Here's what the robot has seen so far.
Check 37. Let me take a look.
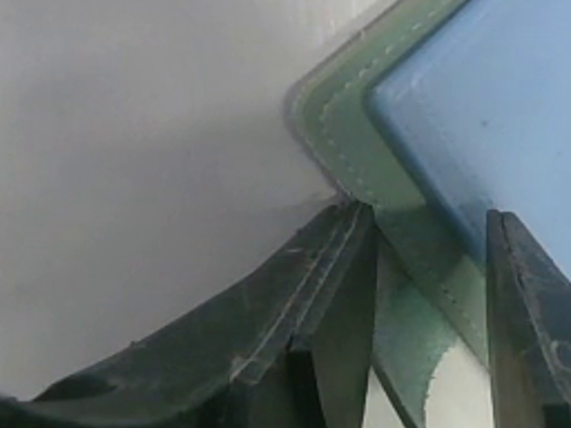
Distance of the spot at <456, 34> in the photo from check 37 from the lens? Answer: approx. 14.4 cm
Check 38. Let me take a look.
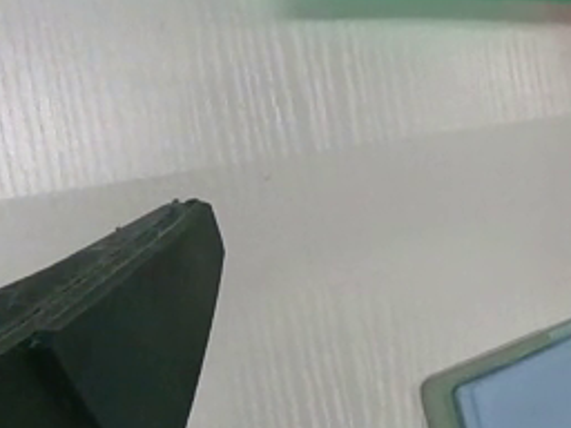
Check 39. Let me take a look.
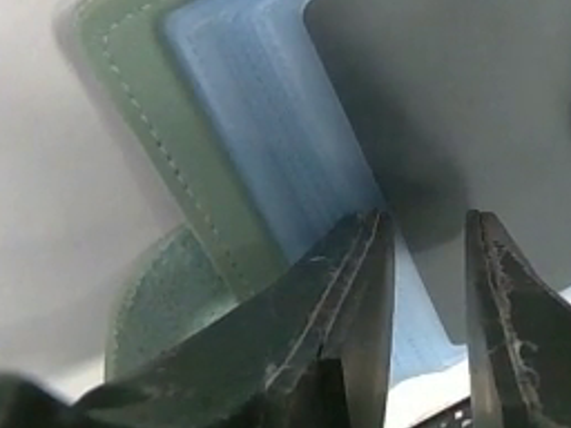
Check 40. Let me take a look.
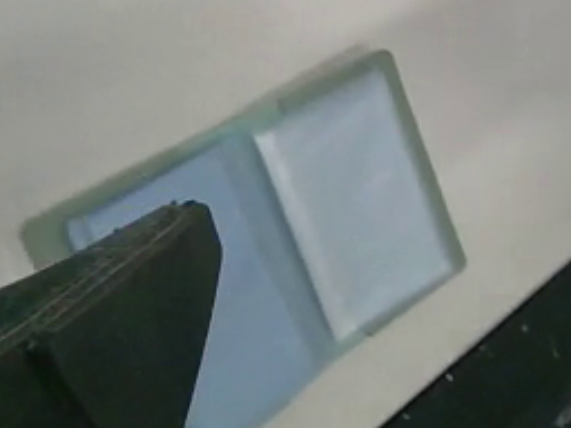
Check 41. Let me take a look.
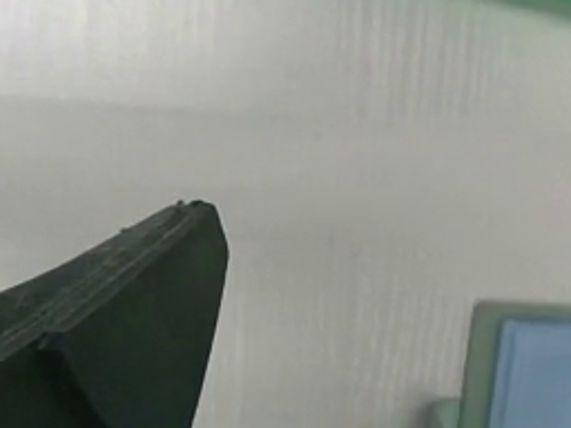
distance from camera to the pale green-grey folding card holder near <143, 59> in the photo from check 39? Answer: approx. 12.4 cm
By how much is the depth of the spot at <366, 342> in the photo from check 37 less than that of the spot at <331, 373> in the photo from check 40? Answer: 21.0 cm
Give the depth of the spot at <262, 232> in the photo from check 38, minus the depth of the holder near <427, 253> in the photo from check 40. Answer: -6.7 cm
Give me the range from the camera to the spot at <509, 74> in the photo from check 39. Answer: approx. 13.9 cm
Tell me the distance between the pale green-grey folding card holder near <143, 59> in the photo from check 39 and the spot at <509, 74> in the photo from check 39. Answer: approx. 5.8 cm
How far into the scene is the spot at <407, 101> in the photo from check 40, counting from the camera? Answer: approx. 37.7 cm
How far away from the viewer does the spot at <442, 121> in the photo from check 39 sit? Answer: approx. 14.1 cm
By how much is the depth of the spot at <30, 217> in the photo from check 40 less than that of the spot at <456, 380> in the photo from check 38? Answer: 4.8 cm
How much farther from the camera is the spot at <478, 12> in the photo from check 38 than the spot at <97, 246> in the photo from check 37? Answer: 20.5 cm
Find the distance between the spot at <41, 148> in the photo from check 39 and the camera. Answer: approx. 12.8 cm
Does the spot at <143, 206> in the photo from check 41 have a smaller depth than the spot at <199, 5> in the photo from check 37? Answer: no
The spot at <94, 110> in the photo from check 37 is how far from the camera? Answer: approx. 13.0 cm
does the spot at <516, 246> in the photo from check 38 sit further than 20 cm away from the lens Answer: yes
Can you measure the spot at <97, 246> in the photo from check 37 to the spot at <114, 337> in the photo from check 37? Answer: approx. 1.6 cm
